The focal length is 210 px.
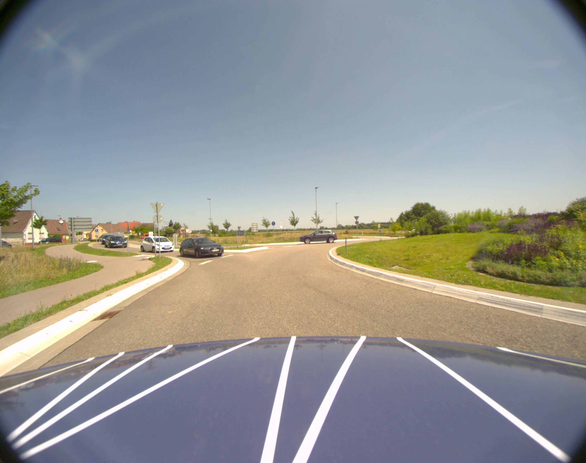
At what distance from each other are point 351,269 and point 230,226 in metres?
73.0

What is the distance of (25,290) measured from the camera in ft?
23.4

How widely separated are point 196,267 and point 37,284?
5487mm

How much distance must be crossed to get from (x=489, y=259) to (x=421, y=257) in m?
2.66

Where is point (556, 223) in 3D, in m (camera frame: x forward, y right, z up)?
(8.77, 11.17, 0.46)

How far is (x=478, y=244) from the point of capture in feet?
30.2

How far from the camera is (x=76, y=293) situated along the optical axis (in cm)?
669

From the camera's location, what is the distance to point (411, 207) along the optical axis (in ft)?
245

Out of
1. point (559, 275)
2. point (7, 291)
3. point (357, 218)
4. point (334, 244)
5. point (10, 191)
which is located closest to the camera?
point (559, 275)

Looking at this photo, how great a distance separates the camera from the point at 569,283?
4087 millimetres

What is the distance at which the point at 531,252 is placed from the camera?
5.15 metres

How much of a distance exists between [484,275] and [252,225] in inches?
2815

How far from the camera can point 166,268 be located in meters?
9.95

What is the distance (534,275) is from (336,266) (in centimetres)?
562

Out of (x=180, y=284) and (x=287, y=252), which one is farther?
(x=287, y=252)

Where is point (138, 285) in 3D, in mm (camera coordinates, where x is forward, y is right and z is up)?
(6734, -5083, -1680)

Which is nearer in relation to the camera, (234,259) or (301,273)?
(301,273)

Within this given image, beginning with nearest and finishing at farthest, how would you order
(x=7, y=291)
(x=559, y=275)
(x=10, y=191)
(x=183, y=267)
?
(x=559, y=275) < (x=7, y=291) < (x=183, y=267) < (x=10, y=191)

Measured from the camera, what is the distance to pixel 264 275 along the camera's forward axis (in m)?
8.14

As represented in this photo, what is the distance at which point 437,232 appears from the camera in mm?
14371

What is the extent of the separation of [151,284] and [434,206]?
8479cm

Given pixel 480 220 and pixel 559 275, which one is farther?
pixel 480 220

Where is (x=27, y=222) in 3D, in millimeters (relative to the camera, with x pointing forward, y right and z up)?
(43662, -56578, 2342)
